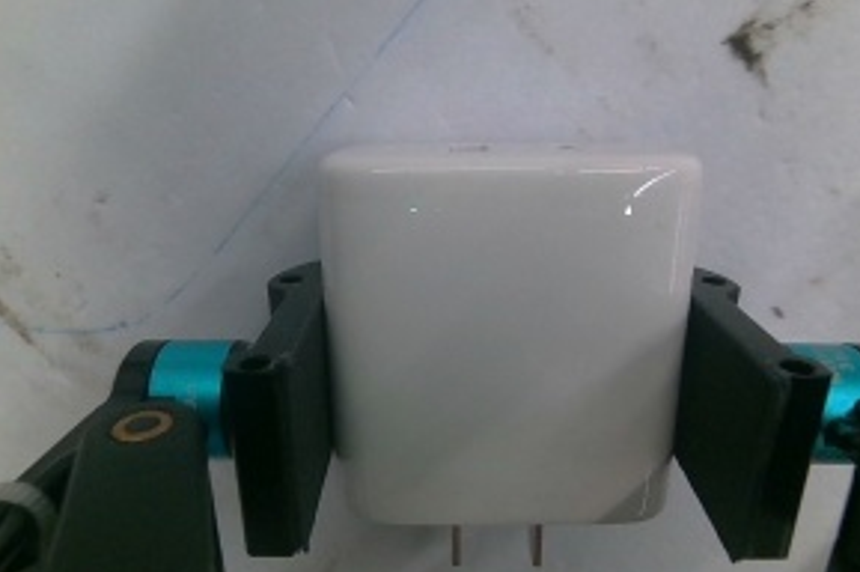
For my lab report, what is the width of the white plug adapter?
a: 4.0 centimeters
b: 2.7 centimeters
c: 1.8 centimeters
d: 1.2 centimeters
a: 4.0 centimeters
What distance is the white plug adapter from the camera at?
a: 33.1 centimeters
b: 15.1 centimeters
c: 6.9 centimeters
c: 6.9 centimeters
